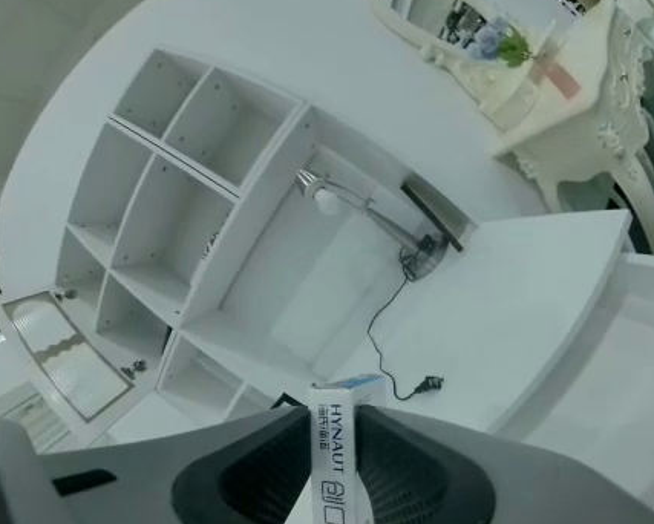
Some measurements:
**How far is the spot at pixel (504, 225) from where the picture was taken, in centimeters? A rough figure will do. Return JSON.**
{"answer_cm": 40}

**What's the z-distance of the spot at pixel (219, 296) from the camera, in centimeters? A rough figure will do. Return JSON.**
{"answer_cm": 76}

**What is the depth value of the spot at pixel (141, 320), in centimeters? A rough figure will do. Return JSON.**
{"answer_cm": 81}

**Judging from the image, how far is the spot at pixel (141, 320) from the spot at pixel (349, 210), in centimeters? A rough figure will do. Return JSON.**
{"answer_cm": 96}

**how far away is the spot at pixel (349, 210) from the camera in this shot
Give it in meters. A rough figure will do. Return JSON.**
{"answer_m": 0.77}

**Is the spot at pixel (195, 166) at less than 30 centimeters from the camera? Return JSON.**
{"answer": false}

